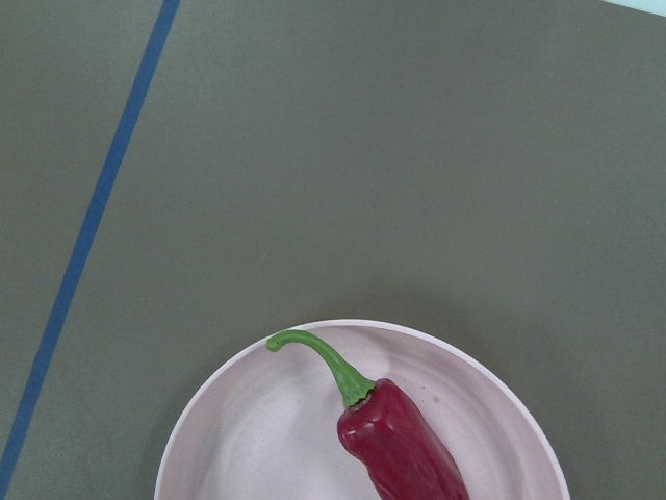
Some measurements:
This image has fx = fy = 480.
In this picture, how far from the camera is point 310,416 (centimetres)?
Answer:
25.5 centimetres
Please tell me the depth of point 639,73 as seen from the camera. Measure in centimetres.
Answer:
24.3 centimetres
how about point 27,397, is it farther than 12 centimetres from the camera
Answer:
Yes
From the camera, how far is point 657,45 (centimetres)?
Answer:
24.2 centimetres
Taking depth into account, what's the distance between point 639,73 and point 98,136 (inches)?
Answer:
11.7 inches
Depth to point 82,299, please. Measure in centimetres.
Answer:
28.3 centimetres
